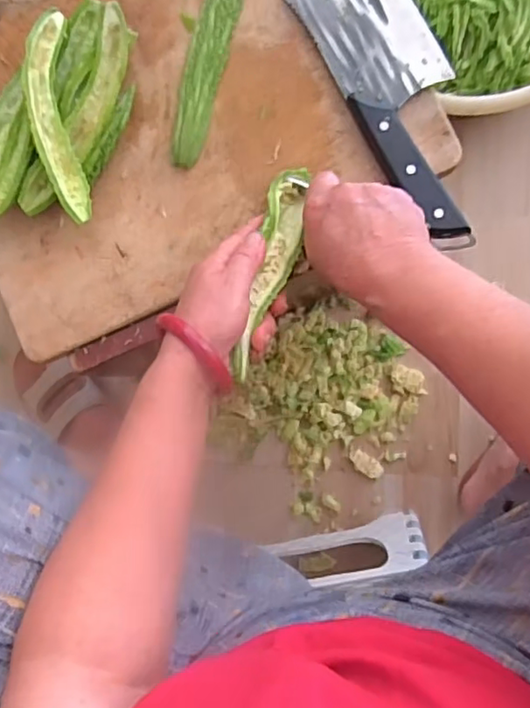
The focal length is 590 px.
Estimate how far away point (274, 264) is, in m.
0.439
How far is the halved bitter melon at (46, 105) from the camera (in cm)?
47.2
